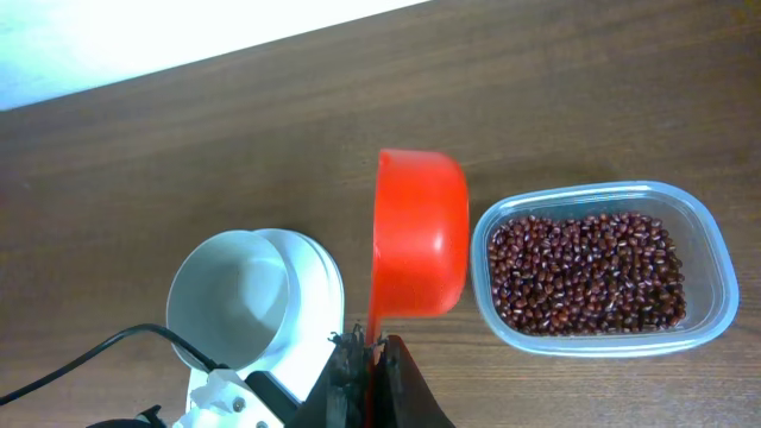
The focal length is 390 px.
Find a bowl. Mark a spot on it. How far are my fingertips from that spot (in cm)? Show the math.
Where the fingertips would meet: at (376, 355), depth ~ 9.5 cm
Bowl: at (661, 201), depth ~ 27.7 cm
Ahead = object depth - fingertip depth = 27.7 - 9.5 = 18.2 cm
Right of the fingertips ~ 20.6 cm
Down from the fingertips ~ -4.3 cm
Total distance = sqrt(ahead**2 + right**2 + down**2) = sqrt(18.2**2 + 20.6**2 + (-4.3)**2) = 27.8 cm
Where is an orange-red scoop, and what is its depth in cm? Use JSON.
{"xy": [416, 281], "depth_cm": 9.4}
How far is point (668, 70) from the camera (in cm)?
37.9
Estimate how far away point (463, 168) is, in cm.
40.1
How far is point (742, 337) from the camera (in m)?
0.290
